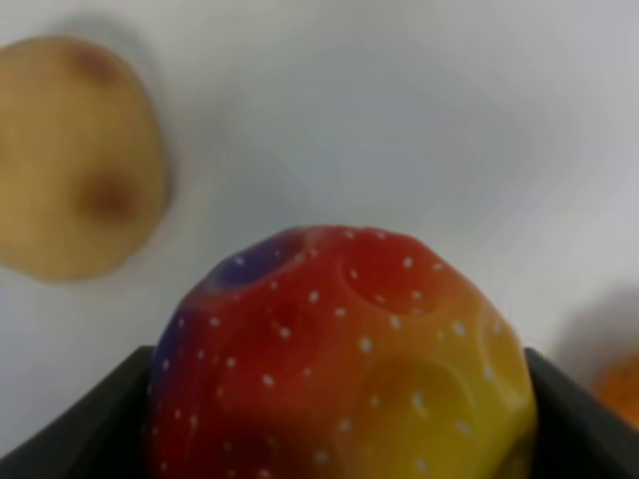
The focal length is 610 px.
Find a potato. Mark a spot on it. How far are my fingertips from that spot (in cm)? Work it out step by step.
Where the fingertips would meet: at (334, 391), depth ~ 12.0 cm
Potato: at (83, 152), depth ~ 17.4 cm
Forward = object depth - fingertip depth = 17.4 - 12.0 = 5.4 cm
Right of the fingertips ~ -7.0 cm
Down from the fingertips ~ -5.5 cm
Total distance = sqrt(forward**2 + right**2 + down**2) = sqrt(5.4**2 + (-7.0)**2 + (-5.5)**2) = 10.4 cm
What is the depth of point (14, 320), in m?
0.209
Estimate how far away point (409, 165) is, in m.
0.210
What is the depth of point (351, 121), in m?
0.212
